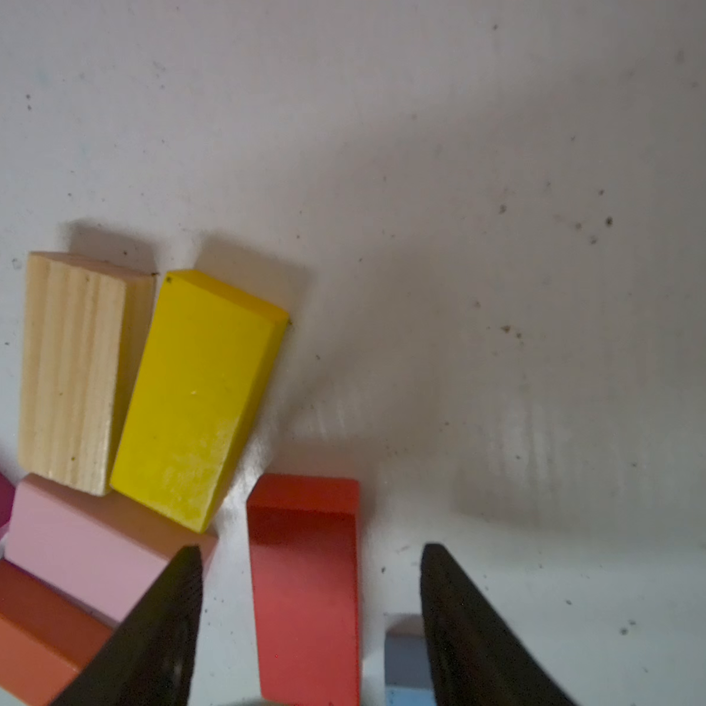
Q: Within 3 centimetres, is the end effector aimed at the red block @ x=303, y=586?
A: Yes
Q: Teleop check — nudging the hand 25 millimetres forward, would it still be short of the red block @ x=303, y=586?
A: No
